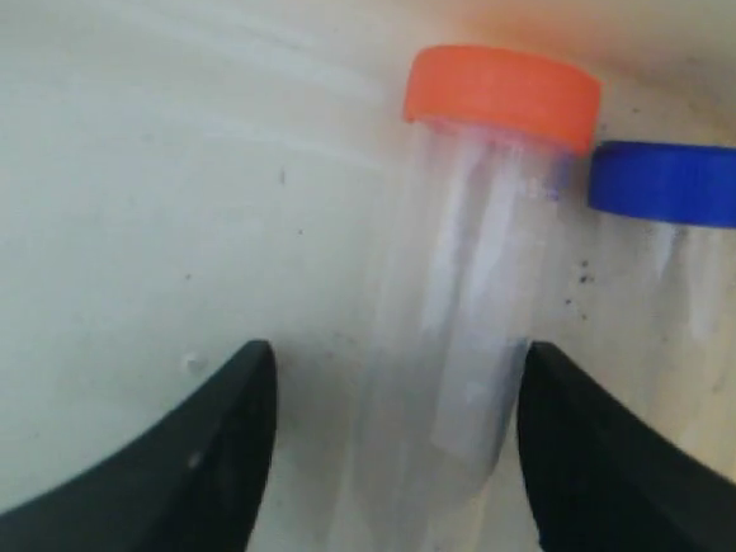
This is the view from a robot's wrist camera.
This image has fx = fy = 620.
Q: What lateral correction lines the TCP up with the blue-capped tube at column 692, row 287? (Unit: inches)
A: Roughly 2 in to the right.
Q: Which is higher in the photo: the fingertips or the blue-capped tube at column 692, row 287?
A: The blue-capped tube at column 692, row 287 is higher in the photo.
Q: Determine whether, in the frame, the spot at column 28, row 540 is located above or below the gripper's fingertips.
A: In the frame, the spot at column 28, row 540 is below the gripper's fingertips.
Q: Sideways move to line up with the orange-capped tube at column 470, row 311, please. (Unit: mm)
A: 13 mm to the right, approximately.
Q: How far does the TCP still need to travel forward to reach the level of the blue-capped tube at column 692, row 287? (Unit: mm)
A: The blue-capped tube at column 692, row 287: 8 mm.
